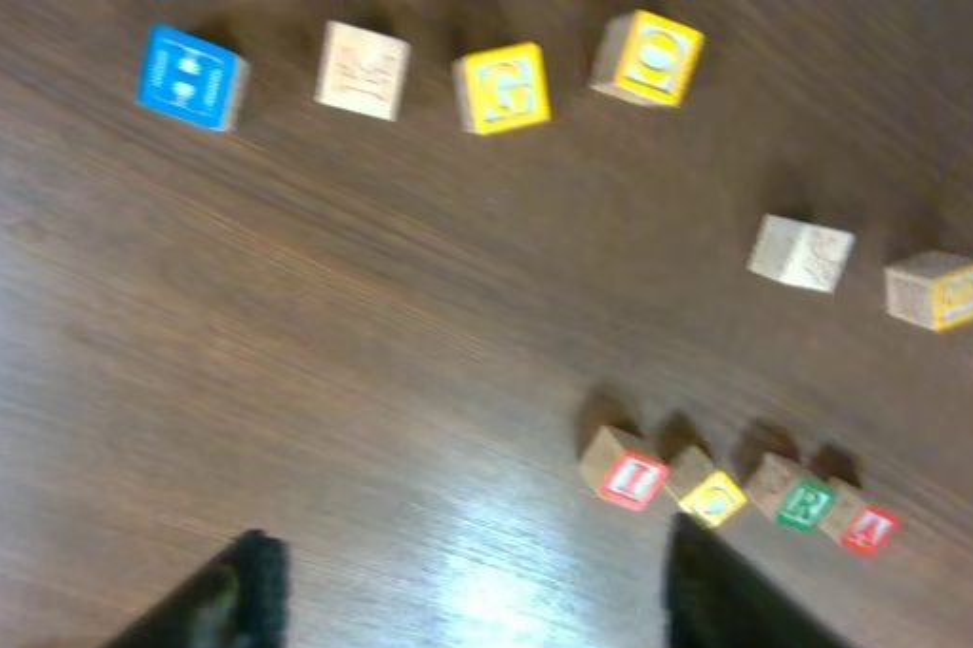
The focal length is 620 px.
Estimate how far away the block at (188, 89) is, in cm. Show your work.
Real span ≈ 3.0 cm
Endpoints: (178, 119), (206, 42)
Apparent span = √((206 - 178)² + (119 - 42)²) = 82 px
Distance = focal length · real span / apparent span = 620 · 3.0 / 82 = 22.7 cm
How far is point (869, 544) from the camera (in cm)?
37.4
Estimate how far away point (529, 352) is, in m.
0.327
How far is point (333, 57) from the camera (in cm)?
23.7
